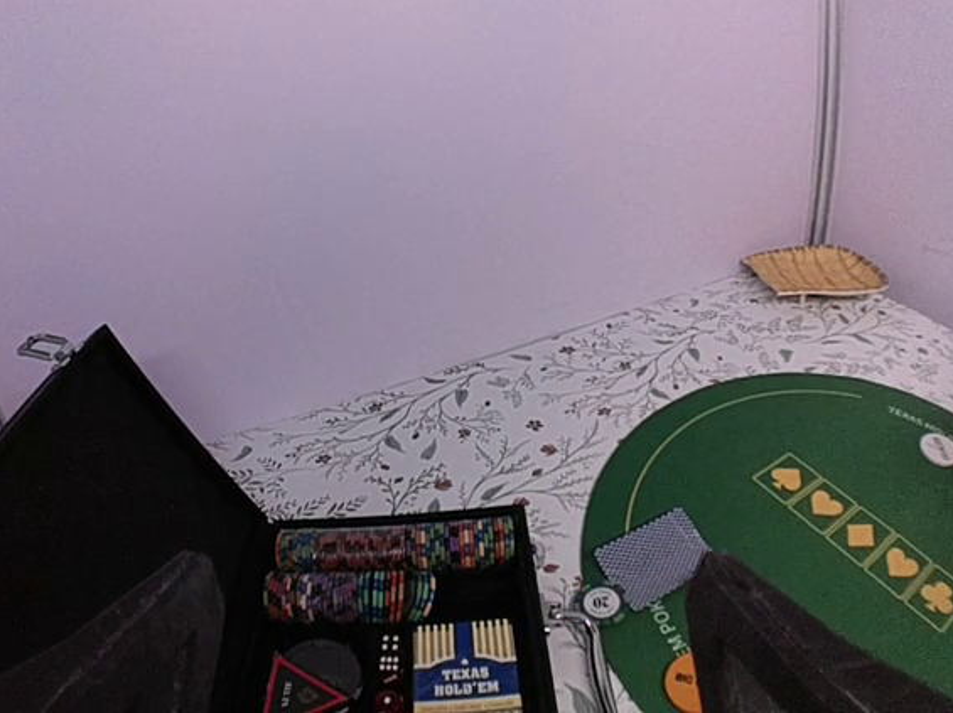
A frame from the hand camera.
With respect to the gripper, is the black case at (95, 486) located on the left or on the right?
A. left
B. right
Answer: A. left
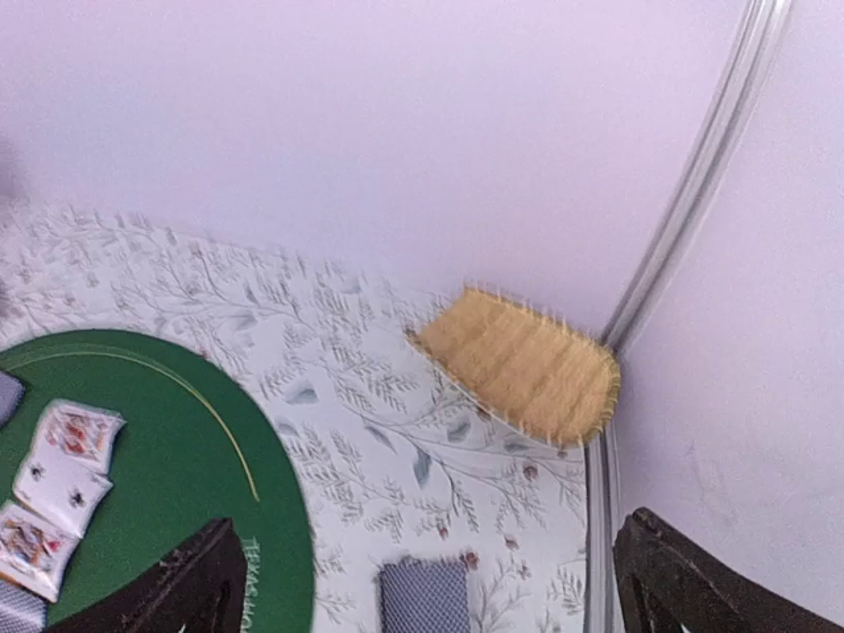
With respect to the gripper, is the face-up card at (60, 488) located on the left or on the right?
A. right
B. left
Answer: B. left
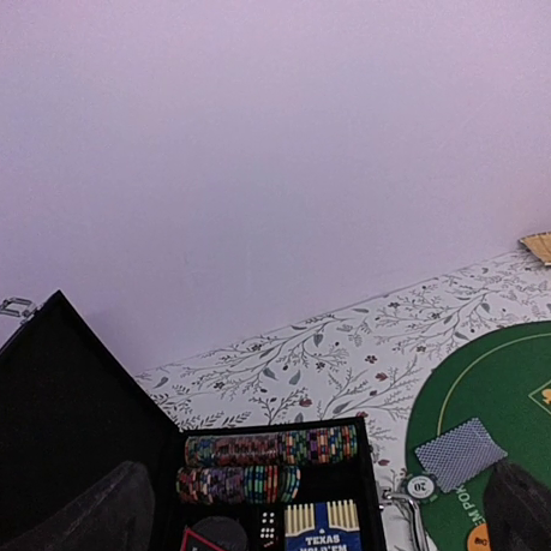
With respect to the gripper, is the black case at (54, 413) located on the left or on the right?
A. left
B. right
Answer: A. left
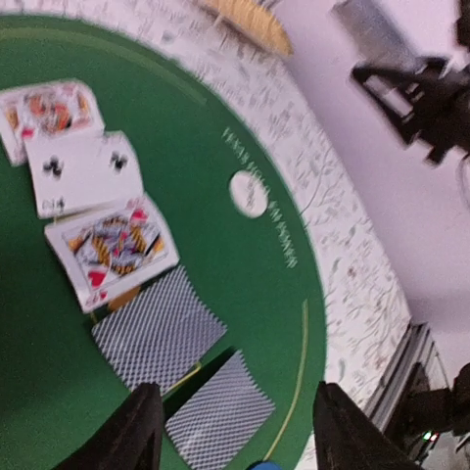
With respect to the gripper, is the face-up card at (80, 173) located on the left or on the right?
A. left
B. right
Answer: A. left
